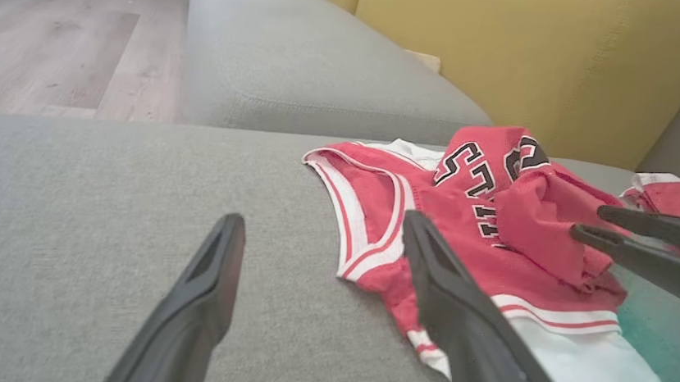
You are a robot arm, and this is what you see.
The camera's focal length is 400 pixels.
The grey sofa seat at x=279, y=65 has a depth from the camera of 26.9 in.
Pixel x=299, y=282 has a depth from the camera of 9.6 in.
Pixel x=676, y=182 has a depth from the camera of 17.1 in.
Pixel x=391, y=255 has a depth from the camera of 10.6 in.
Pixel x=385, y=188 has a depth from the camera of 12.9 in.
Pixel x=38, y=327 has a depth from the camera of 7.1 in.
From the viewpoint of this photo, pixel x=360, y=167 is 14.2 in away.
